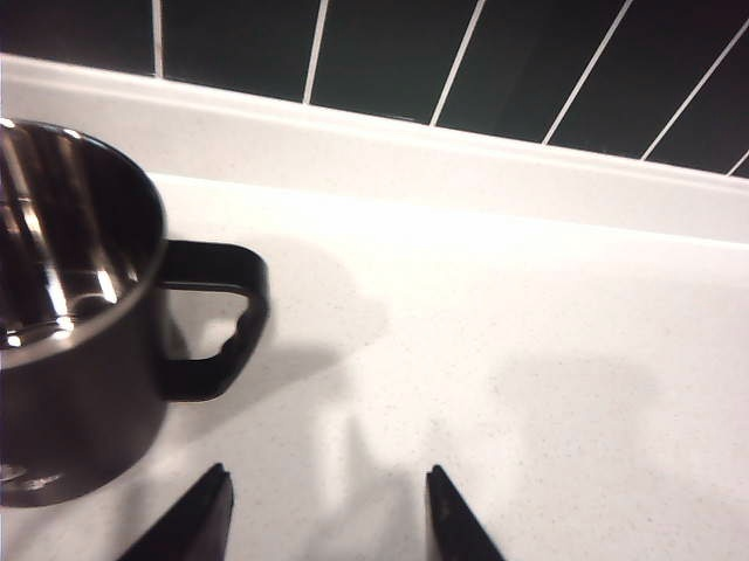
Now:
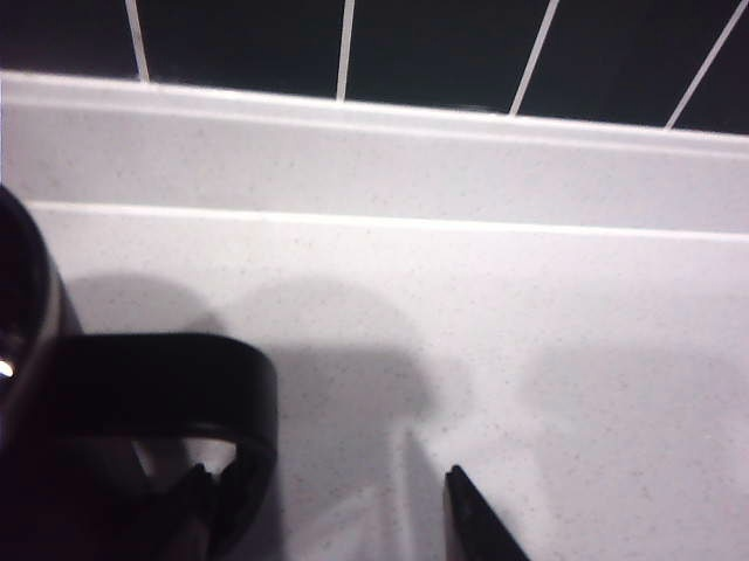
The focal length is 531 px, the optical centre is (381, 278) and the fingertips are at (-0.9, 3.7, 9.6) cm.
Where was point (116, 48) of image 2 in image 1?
[141, 53]
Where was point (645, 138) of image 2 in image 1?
[527, 150]
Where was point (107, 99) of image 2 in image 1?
[131, 90]
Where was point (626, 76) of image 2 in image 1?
[513, 105]
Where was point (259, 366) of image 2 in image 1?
[260, 267]
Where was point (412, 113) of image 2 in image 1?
[358, 119]
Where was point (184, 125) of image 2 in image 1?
[187, 114]
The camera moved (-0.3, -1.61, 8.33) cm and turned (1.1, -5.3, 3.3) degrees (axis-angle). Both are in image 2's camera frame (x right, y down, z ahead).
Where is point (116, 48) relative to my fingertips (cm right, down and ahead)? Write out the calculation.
In image 1: (141, 53)
Lens distortion: small
With the camera's turn undone = (141, 53) rotated by (-1.1, 5.3, -3.3) degrees = (188, 85)
Shift in x = 188 − 116 = 72 px
Pixels from centre = 188 − 381 = -193 px
Depth = (focal length × move right − pixels from centre × move ahead) / shift = (531 × (-0.3) − (-193) × 8.33) / 72 = (-159.3 − (-1607.69)) / 72 = 1448.39 / 72 = 20.1 cm
Right of the camera = (x − centre x) × depth / focal length = (116 − 381) × 20.1 / 531 = -10.0 cm
Down from the camera = (y − centre y) × depth / focal length = (48 − 278) × 20.1 / 531 = -8.7 cm
From the fingertips = (right, down, depth) − fingertips = (-10.0, -8.7, 20.1) − (-0.9, 3.7, 9.6) = (-9.1, -12.4, 10.5) cm
Would closing now pinch that exact spot? no
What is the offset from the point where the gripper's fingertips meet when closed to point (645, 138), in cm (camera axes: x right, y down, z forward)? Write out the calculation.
In image 1: (527, 150)
Lens distortion: small
With the camera's turn undone = (527, 150) rotated by (-1.1, 5.3, -3.3) degrees = (573, 147)
Shift in x = 573 − 645 = -72 px
Pixels from centre = 573 − 381 = 192 px
Depth = (focal length × move right − pixels from centre × move ahead) / shift = (531 × (-0.3) − 192 × 8.33) / (-72) = (-159.3 − 1599.36) / (-72) = -1758.66 / (-72) = 24.4 cm
Right of the camera = (x − centre x) × depth / focal length = (645 − 381) × 24.4 / 531 = 12.1 cm
Down from the camera = (y − centre y) × depth / focal length = (138 − 278) × 24.4 / 531 = -6.4 cm
From the fingertips = (right, down, depth) − fingertips = (12.1, -6.4, 24.4) − (-0.9, 3.7, 9.6) = (13.0, -10.1, 14.8) cm
Would closing now pinch that exact spot? no
